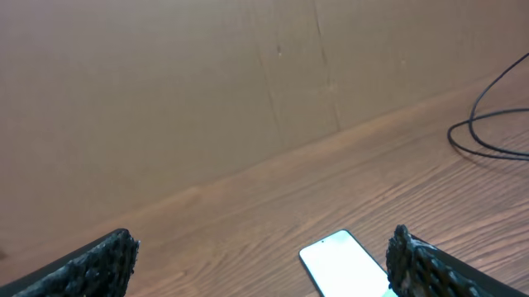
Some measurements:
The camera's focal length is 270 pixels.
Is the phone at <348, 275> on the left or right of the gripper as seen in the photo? right
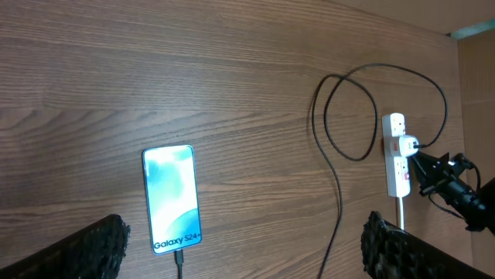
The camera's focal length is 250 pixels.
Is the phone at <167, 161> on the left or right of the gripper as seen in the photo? left
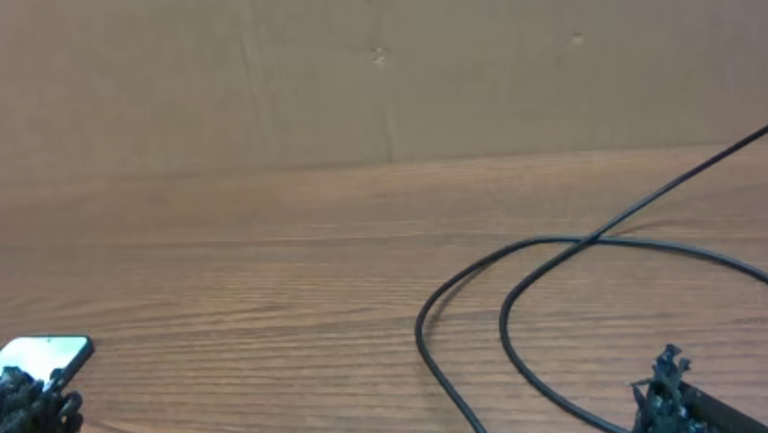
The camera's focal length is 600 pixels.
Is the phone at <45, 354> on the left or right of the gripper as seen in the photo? left
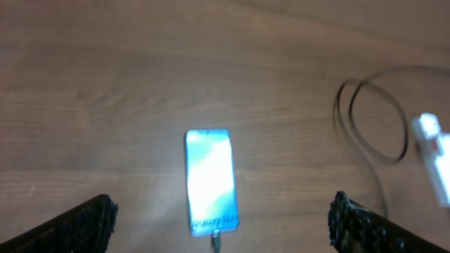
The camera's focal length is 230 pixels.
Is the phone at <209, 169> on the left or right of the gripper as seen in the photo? left
